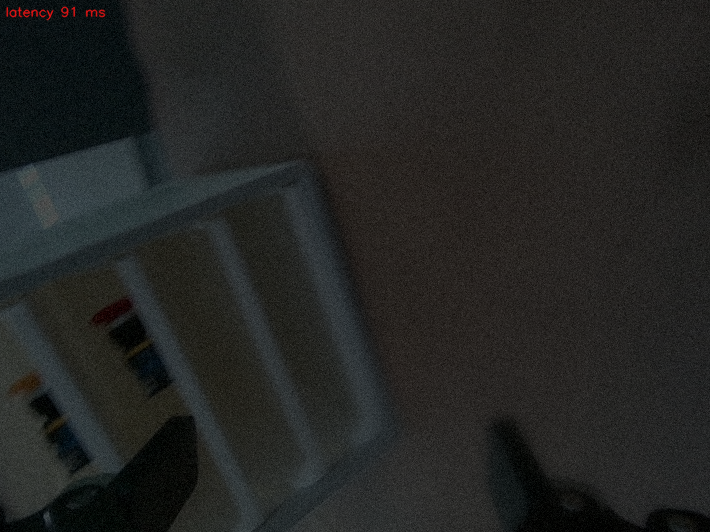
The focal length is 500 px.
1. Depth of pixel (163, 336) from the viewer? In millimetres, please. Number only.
350
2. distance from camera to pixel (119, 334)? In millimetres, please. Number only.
381
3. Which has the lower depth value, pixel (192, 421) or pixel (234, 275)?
pixel (192, 421)
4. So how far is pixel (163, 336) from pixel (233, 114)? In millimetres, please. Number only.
245
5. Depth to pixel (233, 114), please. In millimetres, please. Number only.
491
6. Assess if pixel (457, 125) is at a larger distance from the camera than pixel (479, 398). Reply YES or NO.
NO
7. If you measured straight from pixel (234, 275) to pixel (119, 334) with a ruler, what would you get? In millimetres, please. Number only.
100
